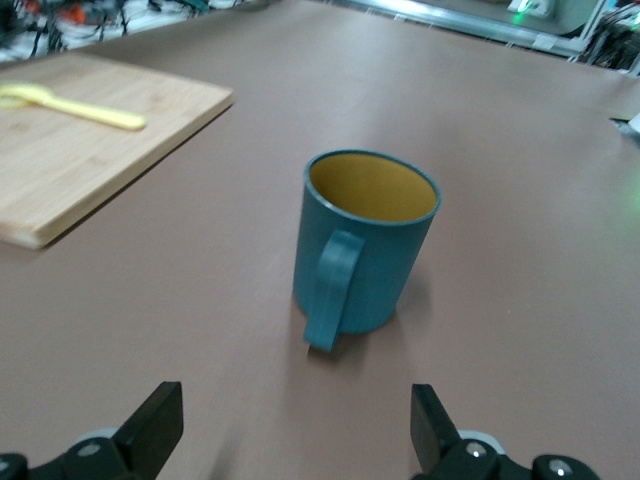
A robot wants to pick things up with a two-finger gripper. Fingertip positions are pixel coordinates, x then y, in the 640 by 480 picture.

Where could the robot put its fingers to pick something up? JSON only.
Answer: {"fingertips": [[289, 208], [433, 244]]}

